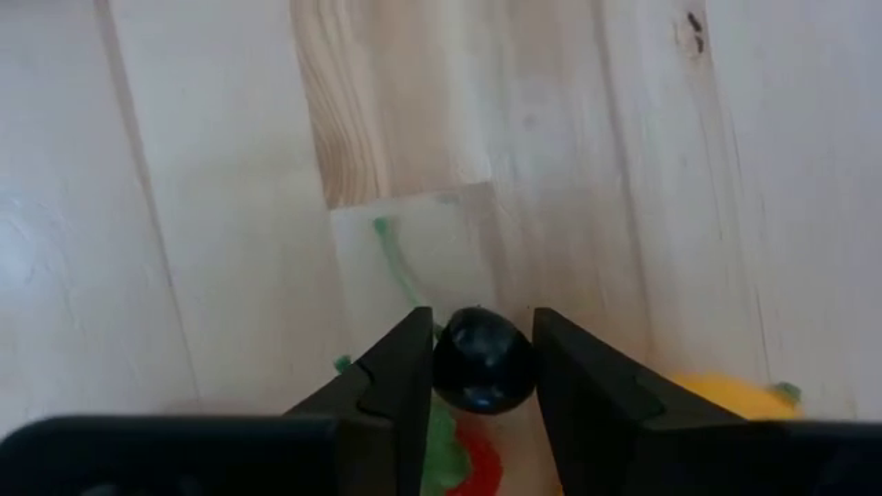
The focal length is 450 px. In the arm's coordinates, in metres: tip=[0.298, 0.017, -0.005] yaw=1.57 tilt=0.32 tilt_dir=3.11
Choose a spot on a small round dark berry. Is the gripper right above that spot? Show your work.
Small round dark berry: pixel (481, 361)
Spot straight below the gripper: (486, 324)
Offset right in the image ≈ -0.003 m
Offset up in the image ≈ -0.005 m
Image right, in the arm's axes = (cos(yaw), sin(yaw)) = (cos(1.57), sin(1.57)) = (0.001, 1.000)
Image up, in the arm's axes = (-sin(yaw), cos(yaw)) = (-1.000, 0.001)
Move = offset right × image right + offset up × image up = -0.003 × (0.001, 1.000) + (-0.005) × (-1.000, 0.001) = (0.005, -0.003) m
Target = tip + move = (0.298, 0.017) + (0.005, -0.003) = (0.303, 0.014) m
Distance to move = √(0.005² + (-0.003)²) = 0.006 m
Lined up (within 0.02 m)? 0.006 < 0.02, so yes
